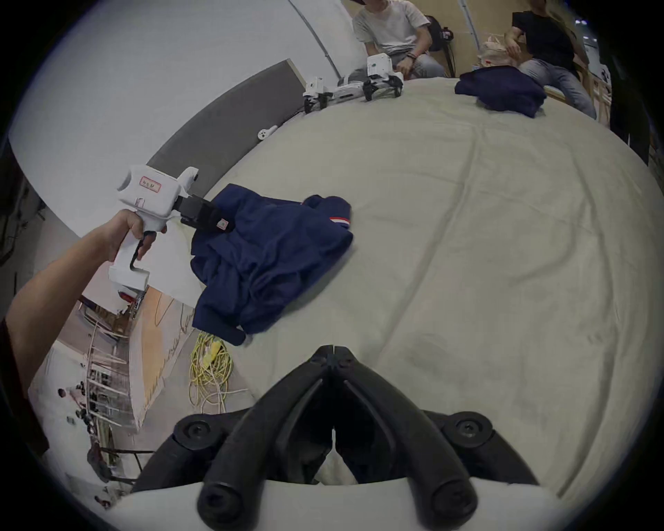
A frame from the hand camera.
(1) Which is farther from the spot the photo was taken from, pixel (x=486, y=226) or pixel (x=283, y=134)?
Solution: pixel (x=283, y=134)
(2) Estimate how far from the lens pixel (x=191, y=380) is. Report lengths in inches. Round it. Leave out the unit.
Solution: 35
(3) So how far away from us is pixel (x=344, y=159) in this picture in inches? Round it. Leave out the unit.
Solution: 15
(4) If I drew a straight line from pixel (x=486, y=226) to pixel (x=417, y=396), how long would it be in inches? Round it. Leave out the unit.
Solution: 8
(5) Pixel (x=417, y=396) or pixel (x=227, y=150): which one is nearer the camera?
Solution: pixel (x=417, y=396)
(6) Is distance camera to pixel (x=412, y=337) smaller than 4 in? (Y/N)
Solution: N
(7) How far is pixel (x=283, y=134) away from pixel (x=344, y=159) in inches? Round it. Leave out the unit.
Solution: 24
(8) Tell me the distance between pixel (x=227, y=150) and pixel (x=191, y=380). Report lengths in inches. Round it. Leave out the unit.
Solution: 54
